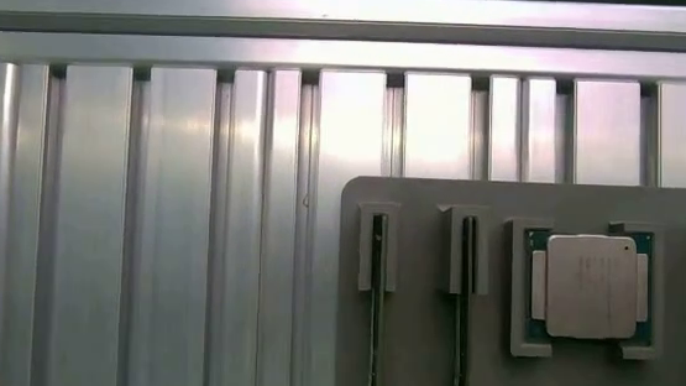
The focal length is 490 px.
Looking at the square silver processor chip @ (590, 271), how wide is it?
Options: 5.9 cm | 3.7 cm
3.7 cm
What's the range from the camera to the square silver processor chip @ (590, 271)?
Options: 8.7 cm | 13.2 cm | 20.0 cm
20.0 cm
